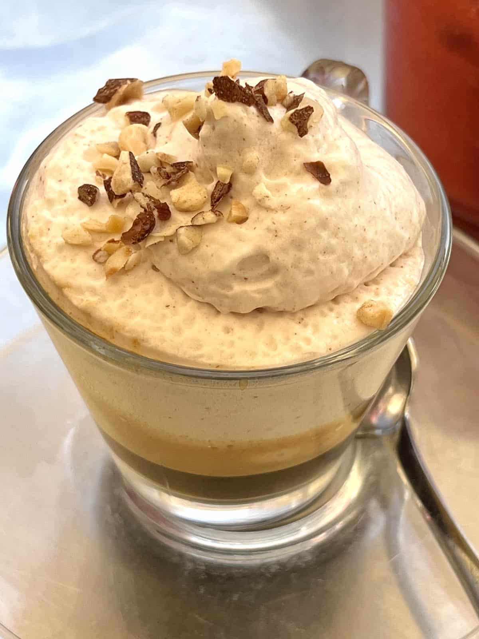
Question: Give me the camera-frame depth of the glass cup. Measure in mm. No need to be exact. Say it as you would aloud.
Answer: one hundred fifty-seven millimetres

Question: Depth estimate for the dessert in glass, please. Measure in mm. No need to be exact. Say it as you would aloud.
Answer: one hundred fifty-two millimetres

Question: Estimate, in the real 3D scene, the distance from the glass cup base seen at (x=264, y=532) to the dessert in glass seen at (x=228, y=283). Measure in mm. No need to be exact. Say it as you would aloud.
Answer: sixty-eight millimetres

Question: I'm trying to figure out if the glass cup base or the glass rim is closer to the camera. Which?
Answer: the glass rim

